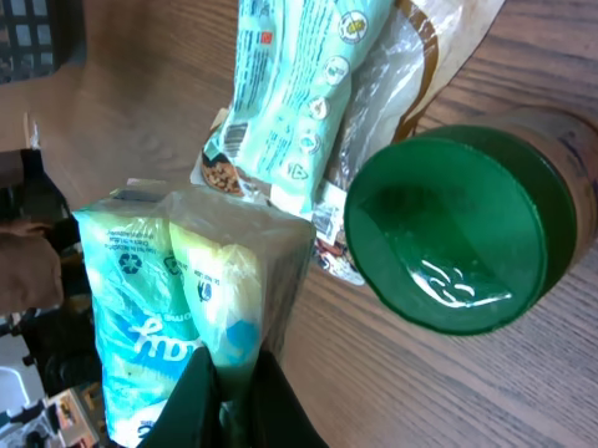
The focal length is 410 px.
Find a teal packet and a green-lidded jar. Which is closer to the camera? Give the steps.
Teal packet: at (305, 42), depth ≈ 19.0 cm
Green-lidded jar: at (482, 200), depth ≈ 11.1 cm
Depths: 11.1 < 19.0
Answer: green-lidded jar
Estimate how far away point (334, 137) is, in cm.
21.0
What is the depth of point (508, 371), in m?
0.202
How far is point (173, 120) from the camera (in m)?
0.399
